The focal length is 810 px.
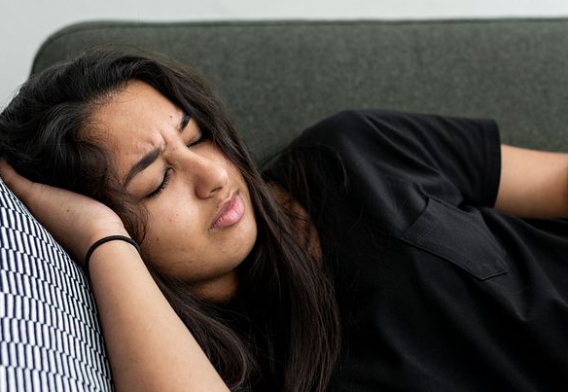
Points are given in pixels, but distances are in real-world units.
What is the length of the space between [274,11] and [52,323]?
3.44 ft

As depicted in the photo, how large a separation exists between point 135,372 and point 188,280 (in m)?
0.23

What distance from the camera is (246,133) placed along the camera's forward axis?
54.3 inches

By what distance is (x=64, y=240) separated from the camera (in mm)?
1046

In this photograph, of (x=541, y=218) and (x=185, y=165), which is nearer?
(x=185, y=165)

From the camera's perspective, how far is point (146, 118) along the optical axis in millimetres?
1074

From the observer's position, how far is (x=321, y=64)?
4.58 feet

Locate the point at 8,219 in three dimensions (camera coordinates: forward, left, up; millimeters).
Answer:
(927, 306, -26)

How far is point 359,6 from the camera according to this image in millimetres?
1747

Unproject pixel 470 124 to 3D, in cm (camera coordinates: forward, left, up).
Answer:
(126, -29, 11)

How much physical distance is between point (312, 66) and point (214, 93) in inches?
9.6

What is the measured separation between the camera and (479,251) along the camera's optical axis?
3.64 feet

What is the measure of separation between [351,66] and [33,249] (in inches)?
26.7

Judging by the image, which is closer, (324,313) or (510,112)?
(324,313)

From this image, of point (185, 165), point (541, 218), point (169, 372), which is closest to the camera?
point (169, 372)

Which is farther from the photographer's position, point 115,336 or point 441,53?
point 441,53

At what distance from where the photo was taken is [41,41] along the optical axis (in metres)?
1.75

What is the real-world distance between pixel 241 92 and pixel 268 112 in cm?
6

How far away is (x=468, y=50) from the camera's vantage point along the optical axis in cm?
139

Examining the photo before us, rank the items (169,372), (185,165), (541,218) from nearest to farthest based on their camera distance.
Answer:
1. (169,372)
2. (185,165)
3. (541,218)

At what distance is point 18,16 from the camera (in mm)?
1738

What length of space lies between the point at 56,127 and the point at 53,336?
0.32 metres

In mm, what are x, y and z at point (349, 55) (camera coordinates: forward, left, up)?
(1401, -114, 242)
